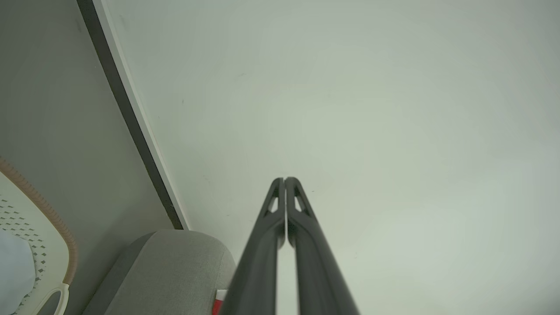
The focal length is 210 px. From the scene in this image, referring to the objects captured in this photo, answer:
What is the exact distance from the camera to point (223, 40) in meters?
0.516

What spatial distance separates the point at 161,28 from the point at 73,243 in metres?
0.497

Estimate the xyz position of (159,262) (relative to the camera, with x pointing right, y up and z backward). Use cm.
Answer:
(-32.8, -25.9, -56.3)

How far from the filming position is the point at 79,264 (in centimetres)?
49.5

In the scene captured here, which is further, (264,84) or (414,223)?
(414,223)

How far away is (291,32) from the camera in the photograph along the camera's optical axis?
0.505 meters

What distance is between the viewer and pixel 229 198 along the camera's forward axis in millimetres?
822

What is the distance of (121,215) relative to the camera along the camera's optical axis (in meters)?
0.639

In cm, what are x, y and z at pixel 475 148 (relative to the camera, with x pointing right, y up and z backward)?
(62.5, 5.8, -66.3)

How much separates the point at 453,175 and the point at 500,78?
0.326m

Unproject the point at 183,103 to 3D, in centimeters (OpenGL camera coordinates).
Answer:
(-28.2, 18.2, -61.3)

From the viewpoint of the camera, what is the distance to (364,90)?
57.8cm

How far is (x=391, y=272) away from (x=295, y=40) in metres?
1.166

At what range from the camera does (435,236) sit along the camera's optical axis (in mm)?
911

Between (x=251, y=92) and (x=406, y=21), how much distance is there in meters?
0.412

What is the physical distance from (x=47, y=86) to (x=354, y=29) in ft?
2.262

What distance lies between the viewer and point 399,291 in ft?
3.937

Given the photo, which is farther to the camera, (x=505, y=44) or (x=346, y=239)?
(x=346, y=239)

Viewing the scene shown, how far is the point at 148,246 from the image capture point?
608 millimetres

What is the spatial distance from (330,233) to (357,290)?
0.554m

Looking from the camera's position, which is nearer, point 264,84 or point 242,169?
point 264,84
